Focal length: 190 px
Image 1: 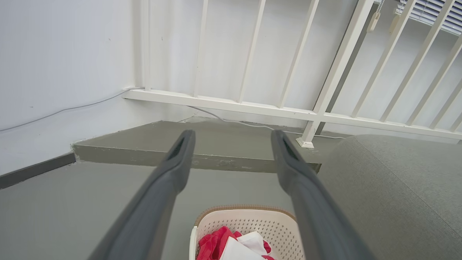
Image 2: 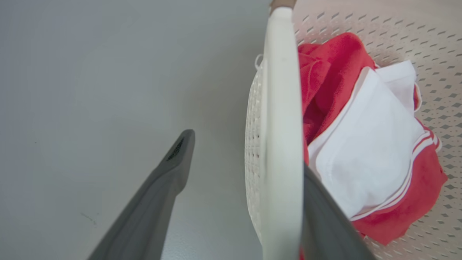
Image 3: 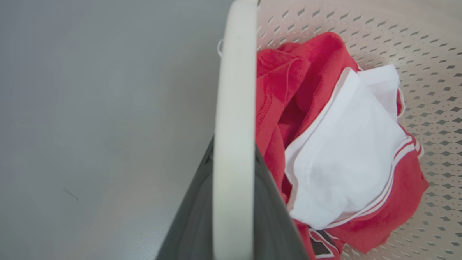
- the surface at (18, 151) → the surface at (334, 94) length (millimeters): 286
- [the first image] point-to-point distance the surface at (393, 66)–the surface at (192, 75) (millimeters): 973
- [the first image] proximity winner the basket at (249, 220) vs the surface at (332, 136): basket at (249, 220)
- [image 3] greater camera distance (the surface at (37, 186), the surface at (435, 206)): surface at (435, 206)
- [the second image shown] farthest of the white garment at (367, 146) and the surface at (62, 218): surface at (62, 218)
